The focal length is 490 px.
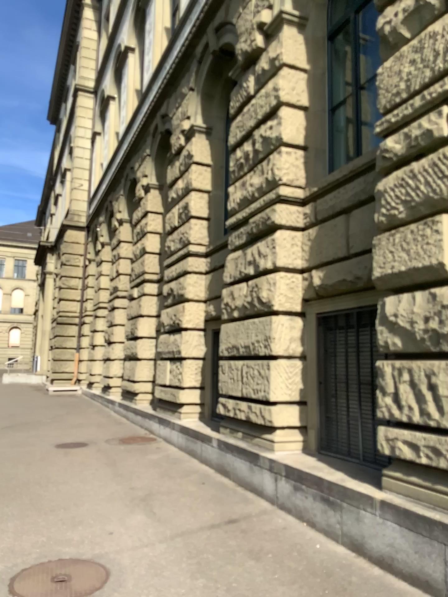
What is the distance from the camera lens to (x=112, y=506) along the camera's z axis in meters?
4.62

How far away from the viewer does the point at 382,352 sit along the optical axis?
3904mm

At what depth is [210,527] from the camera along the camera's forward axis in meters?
4.21

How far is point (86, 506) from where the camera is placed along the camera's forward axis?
4.61 m

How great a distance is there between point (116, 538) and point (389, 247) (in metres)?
3.19

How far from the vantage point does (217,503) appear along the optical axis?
472 cm

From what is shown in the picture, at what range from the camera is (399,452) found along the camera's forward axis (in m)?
3.64

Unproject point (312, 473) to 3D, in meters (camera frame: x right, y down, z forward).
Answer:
(0.79, 1.60, 4.32)

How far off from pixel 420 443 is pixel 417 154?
2170 mm

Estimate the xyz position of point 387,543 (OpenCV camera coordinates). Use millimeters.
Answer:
(1158, 1773, 3465)

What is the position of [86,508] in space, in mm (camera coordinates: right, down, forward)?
(-1269, 2008, 4559)

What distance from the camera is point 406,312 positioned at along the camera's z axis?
12.0 feet

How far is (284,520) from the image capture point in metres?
4.45

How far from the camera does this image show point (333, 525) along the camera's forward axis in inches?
159
